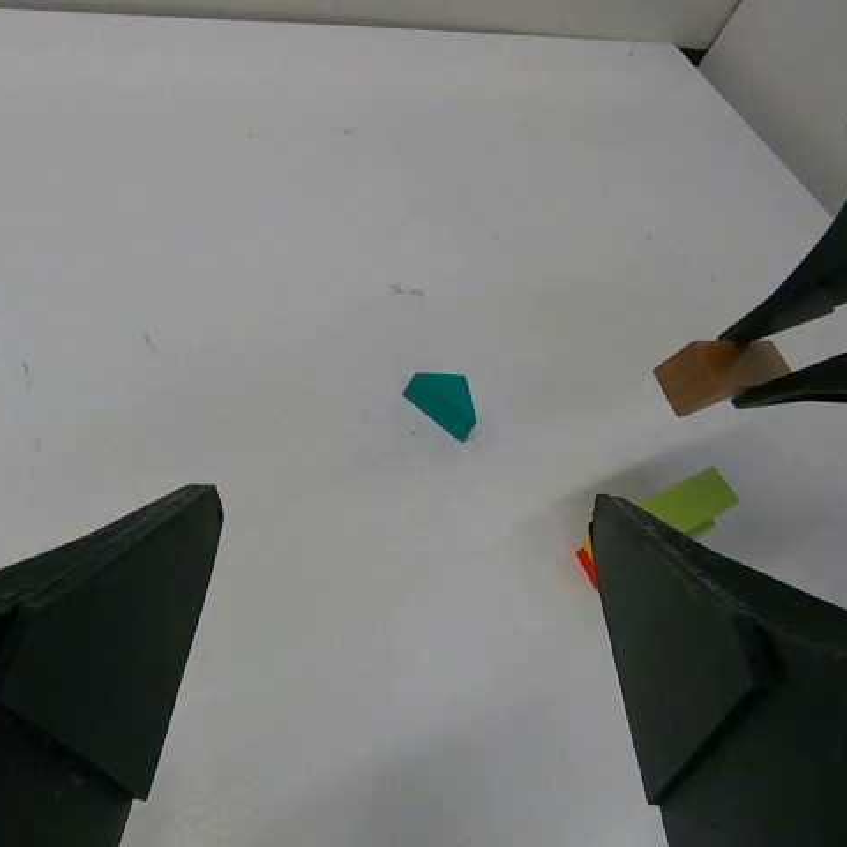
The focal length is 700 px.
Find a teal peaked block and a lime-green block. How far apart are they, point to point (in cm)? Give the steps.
Teal peaked block: pixel (442, 396), depth ~ 41.2 cm
Lime-green block: pixel (689, 507), depth ~ 37.6 cm
Offset across the image ~ 14.7 cm
Depth offset = 41.2 - 37.6 = 3.6 cm
Distance = sqrt(offset across the image**2 + depth offset**2) = sqrt(14.7**2 + 3.6**2) = 15.1 cm
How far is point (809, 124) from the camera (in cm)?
80.0
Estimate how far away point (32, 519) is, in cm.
32.2
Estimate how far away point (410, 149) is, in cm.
56.8
